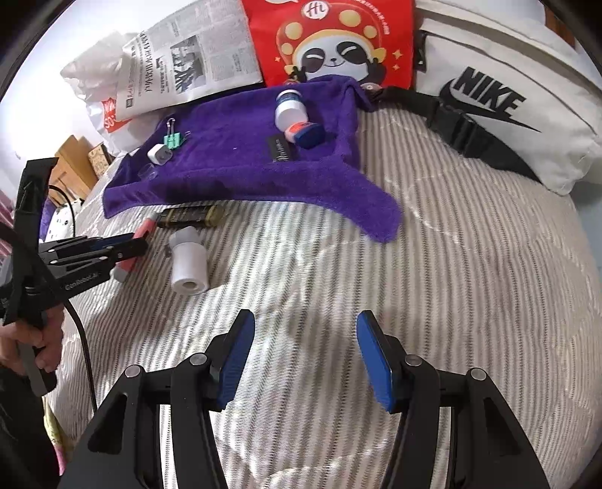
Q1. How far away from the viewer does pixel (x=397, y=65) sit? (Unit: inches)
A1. 8.7 inches.

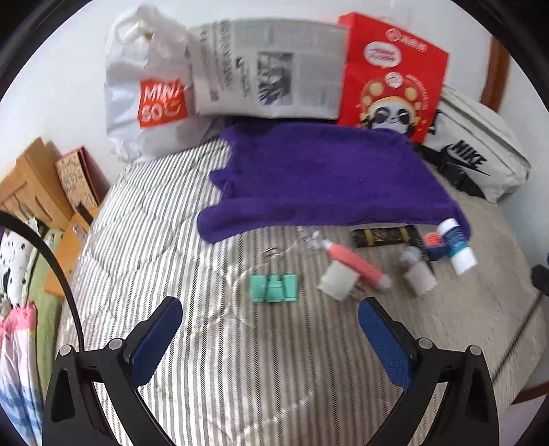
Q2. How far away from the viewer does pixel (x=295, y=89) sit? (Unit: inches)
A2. 11.8 inches.

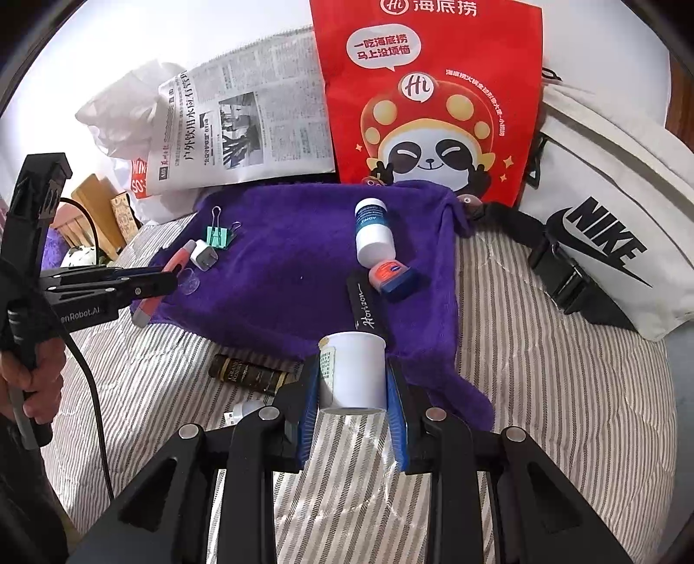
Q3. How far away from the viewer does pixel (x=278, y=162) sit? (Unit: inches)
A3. 12.1 inches.

